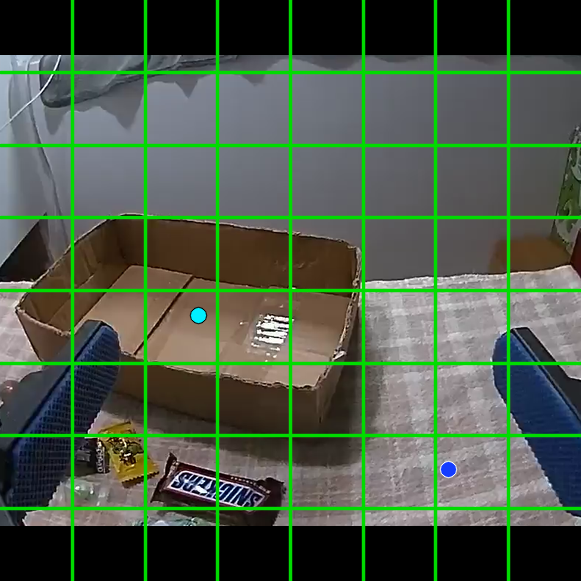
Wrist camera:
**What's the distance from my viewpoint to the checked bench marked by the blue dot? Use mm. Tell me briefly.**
Approximately 276 millimeters.

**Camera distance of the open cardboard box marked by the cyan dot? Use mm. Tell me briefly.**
The open cardboard box marked by the cyan dot sits about 410 millimeters away.

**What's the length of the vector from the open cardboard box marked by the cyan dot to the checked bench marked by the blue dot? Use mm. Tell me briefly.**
I'd say 251 millimeters.

